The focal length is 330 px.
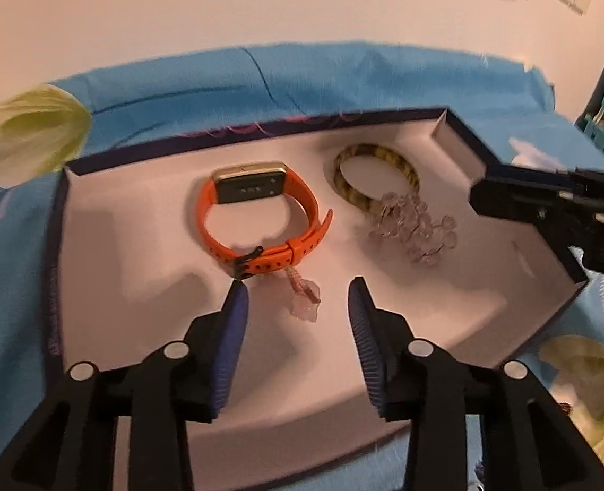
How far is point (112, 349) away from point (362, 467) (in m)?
0.128

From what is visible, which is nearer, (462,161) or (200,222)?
(200,222)

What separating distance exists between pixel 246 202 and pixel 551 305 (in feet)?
0.729

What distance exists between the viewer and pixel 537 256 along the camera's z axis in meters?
0.195

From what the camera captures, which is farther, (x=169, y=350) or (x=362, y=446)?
(x=362, y=446)

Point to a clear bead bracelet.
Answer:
[412, 229]

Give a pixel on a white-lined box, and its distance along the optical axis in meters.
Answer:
(125, 234), 0.169 meters

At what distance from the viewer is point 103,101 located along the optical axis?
0.204 meters

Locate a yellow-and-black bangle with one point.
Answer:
(374, 175)

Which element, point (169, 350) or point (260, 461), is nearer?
point (169, 350)

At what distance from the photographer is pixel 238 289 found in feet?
0.375

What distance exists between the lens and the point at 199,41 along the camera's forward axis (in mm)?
220

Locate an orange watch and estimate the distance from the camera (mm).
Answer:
[263,207], 193 mm

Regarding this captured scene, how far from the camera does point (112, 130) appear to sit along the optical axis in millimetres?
224

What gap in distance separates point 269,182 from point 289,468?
151 mm

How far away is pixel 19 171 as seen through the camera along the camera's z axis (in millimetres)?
199

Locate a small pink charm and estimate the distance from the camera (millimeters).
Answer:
(304, 298), 164 millimeters

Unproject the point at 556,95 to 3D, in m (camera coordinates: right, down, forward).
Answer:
(0.562, -0.302, 0.494)

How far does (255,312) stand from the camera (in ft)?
0.519

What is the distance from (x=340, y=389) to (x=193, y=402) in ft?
0.298

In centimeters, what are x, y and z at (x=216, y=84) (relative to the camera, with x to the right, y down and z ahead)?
(-7.0, -12.8, 23.4)

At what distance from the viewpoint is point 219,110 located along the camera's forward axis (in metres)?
0.248
